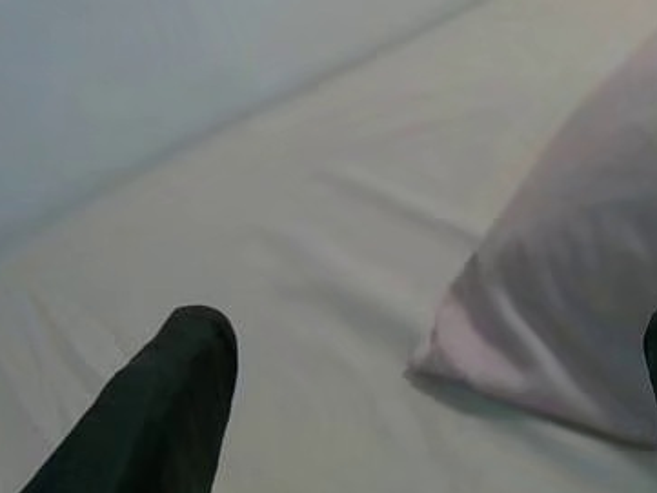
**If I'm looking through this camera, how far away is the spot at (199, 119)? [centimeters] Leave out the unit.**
88.1

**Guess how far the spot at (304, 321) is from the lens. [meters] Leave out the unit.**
0.567

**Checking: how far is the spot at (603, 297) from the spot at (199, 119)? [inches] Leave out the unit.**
25.3

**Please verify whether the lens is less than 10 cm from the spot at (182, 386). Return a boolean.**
true

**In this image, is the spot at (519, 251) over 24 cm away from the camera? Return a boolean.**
true

